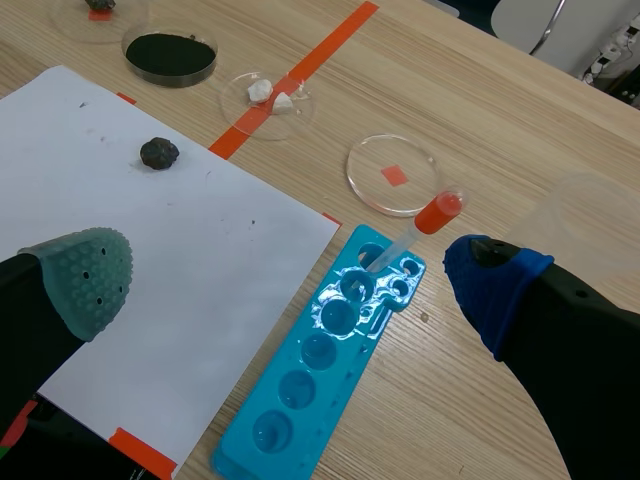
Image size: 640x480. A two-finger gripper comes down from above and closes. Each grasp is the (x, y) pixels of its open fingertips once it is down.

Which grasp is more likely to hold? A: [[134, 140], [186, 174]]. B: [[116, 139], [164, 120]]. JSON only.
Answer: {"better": "A", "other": "misses"}

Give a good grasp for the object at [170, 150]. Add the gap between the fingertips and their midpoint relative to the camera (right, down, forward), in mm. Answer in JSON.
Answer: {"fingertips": [[128, 162], [191, 151]], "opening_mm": 51, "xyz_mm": [-140, -68, 328]}

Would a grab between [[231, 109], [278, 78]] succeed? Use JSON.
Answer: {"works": true}

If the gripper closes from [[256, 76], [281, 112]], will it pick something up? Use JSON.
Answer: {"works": false, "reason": "blocked"}

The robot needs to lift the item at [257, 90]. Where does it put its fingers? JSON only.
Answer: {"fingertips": [[253, 121], [263, 71]]}

